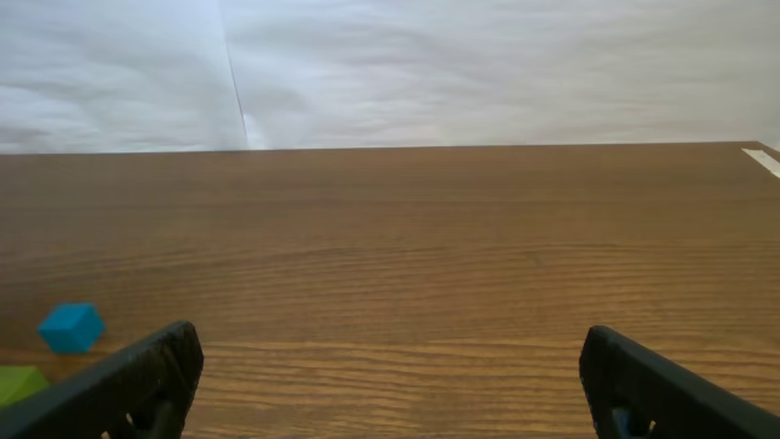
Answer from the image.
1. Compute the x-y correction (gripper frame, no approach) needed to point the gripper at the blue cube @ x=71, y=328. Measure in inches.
9.6 in to the left; 5.4 in down
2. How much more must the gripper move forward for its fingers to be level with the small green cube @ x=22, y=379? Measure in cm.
10.2 cm
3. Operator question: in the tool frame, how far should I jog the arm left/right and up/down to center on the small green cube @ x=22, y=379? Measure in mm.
240 mm to the left; 138 mm down
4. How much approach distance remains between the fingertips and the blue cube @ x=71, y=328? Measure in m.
0.148 m
